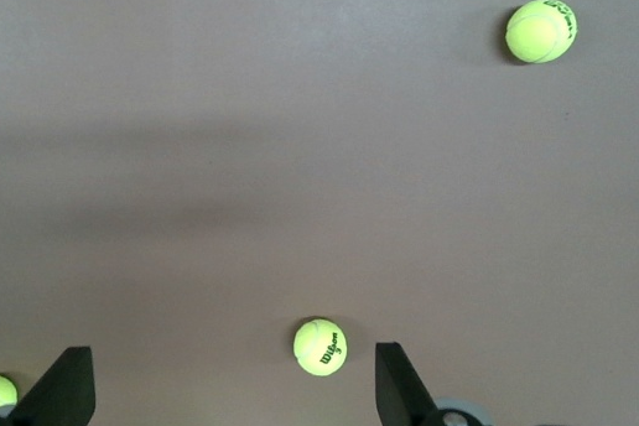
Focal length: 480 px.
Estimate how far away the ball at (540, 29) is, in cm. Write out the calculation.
Real size: about 6.6 cm
Opposite edges: (527, 3), (555, 58)
Size in pixels = sqrt((555 - 527)^2 + (58 - 3)^2) = 62 px
Distance from the camera = focal length * real size / size in pixels = 480 * 6.6 / 62 = 51.1 cm
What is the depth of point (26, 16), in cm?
55.8
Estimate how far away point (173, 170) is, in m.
0.599
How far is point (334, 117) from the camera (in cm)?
57.6
